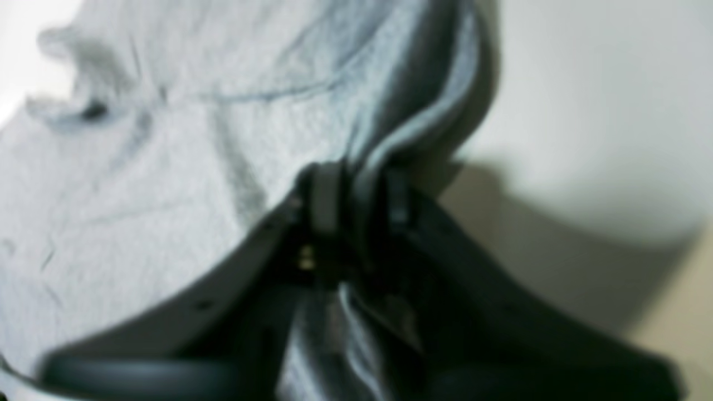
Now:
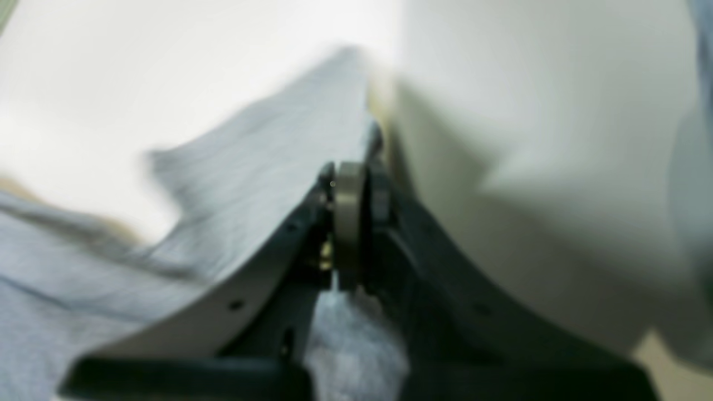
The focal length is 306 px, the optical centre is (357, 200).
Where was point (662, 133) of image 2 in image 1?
out of view
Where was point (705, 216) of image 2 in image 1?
out of view
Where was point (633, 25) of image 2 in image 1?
out of view
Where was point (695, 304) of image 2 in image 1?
out of view
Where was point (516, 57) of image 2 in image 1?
out of view
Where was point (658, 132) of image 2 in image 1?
out of view
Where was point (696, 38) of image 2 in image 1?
out of view
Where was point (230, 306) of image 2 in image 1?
on the gripper
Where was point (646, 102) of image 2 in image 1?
out of view
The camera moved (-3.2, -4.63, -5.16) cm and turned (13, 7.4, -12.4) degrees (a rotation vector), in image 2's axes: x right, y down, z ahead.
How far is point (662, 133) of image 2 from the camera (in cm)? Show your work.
In image 1: out of view, so can't triangulate
Estimated depth ≈ 14.8 cm
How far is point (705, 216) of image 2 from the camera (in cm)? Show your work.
In image 1: out of view, so can't triangulate
Estimated depth ≈ 13.7 cm
